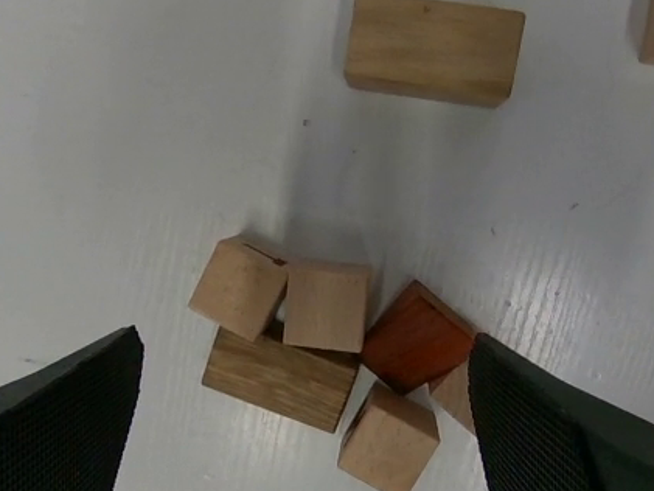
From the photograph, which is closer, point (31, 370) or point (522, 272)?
point (522, 272)

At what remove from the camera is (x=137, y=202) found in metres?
0.259

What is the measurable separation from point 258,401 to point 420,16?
159 mm

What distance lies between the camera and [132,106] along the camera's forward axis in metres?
0.255

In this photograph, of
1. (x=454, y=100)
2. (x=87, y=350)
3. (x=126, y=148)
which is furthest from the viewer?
(x=126, y=148)

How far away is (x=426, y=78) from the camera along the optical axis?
21.5 centimetres

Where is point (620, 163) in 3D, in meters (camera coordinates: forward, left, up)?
(0.238, -0.115, 0.032)

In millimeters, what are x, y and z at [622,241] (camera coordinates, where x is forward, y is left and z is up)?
(241, -117, 1)

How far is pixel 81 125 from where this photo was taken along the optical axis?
25.8cm

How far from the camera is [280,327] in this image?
0.827 feet

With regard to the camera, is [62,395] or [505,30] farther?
[505,30]

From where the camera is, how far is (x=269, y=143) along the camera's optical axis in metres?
0.251

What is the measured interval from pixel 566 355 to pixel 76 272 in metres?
0.211

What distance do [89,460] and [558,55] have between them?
8.45 inches

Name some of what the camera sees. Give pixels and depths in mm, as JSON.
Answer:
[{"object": "rectangular block", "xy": [435, 47], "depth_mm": 213}]

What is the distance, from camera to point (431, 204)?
0.247 meters

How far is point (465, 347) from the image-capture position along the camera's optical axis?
8.59 inches

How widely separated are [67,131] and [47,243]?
0.161ft
